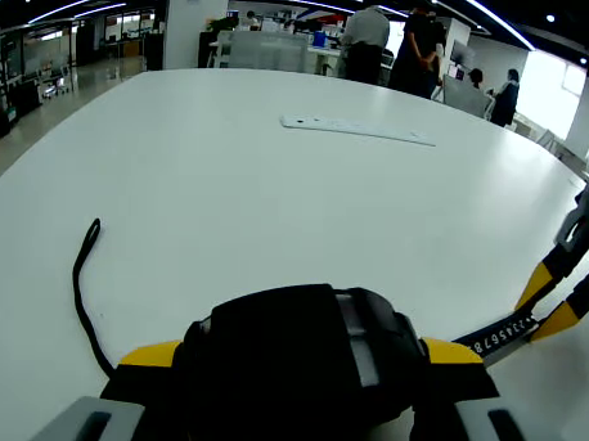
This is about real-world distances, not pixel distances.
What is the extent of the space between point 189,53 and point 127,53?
145.4 cm

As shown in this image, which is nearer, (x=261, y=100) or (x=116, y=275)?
(x=116, y=275)

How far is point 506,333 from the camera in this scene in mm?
138

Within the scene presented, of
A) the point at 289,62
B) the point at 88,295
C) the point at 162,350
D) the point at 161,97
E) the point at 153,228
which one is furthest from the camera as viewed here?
the point at 289,62

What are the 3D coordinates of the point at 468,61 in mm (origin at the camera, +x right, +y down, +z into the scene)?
(2943, -2778, 3370)

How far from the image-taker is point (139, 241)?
0.591ft

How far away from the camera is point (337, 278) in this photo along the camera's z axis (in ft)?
0.595

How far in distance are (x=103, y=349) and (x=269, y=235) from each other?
142 millimetres

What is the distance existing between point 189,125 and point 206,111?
0.247ft

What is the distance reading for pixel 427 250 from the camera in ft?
0.709

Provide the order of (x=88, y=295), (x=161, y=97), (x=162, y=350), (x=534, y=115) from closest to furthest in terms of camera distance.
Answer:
(x=162, y=350) → (x=88, y=295) → (x=161, y=97) → (x=534, y=115)

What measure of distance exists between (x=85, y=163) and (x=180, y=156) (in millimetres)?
128

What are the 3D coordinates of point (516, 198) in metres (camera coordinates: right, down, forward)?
(0.379, -0.039, 0.352)

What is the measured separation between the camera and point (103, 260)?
0.159 metres

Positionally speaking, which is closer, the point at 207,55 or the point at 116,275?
the point at 116,275

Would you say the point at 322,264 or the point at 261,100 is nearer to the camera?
the point at 322,264

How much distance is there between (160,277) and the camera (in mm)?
160

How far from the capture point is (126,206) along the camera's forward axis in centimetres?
20.7

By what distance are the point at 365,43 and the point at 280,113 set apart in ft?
8.400

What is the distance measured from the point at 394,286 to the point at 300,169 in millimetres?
165

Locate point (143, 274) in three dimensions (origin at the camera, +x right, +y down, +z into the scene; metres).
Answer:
(-0.101, 0.035, 0.158)

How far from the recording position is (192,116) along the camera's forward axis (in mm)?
392

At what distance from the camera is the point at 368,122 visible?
479mm
